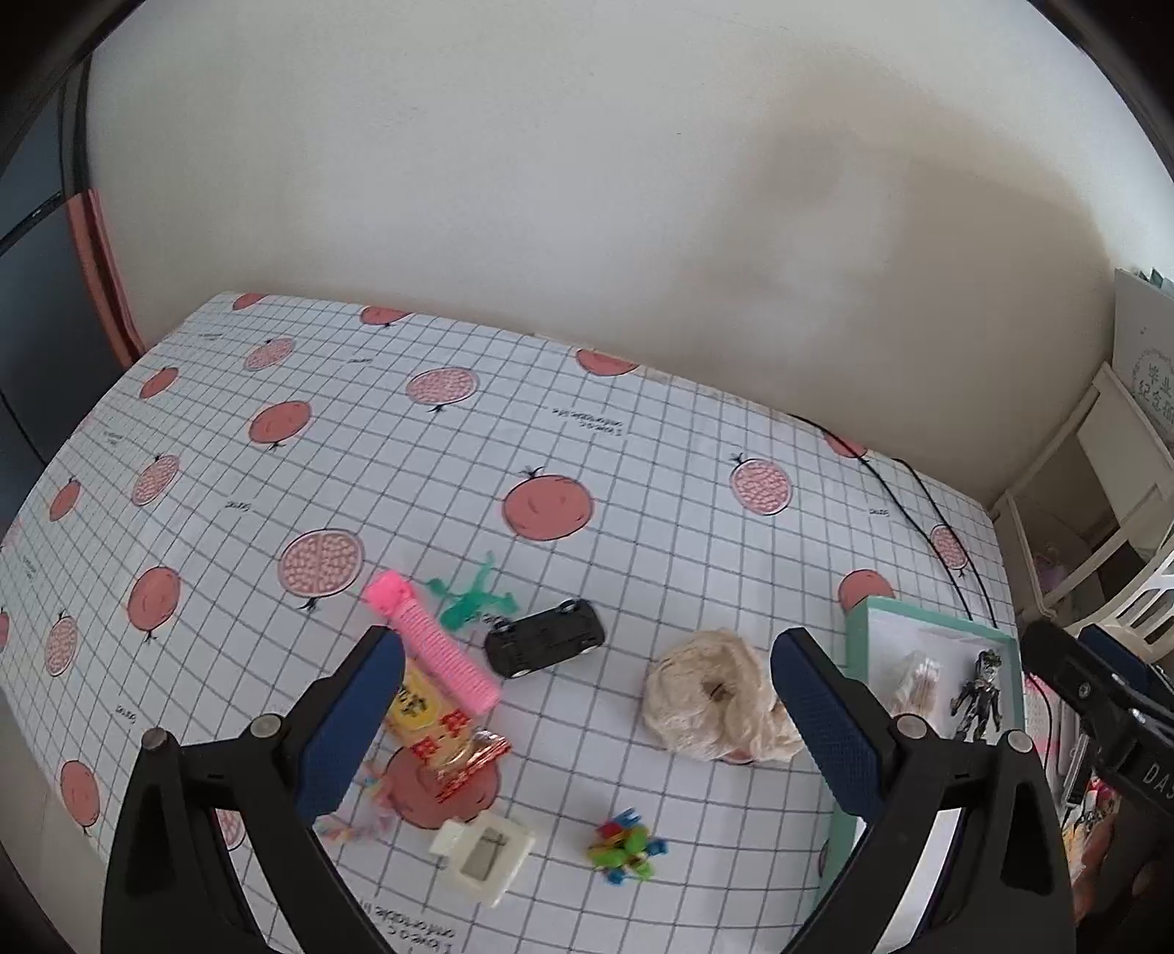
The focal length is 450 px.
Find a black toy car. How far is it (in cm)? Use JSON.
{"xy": [540, 641], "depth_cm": 26.6}
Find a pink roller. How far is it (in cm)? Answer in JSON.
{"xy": [389, 594], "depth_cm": 26.9}
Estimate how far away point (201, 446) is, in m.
0.351
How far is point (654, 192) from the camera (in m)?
0.386
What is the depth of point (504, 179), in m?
0.411
